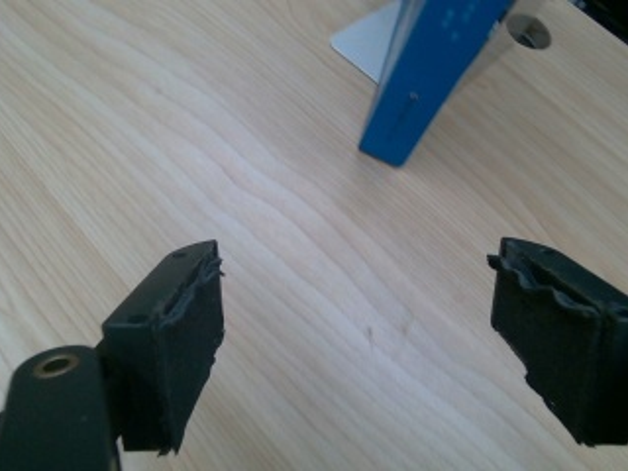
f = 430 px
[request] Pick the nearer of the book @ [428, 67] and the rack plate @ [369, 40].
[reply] the book
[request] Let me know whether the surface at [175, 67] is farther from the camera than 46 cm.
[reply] no
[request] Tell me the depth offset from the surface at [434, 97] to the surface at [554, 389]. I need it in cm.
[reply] roughly -11.8 cm
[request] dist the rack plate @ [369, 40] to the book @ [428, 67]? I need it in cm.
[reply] roughly 12.0 cm
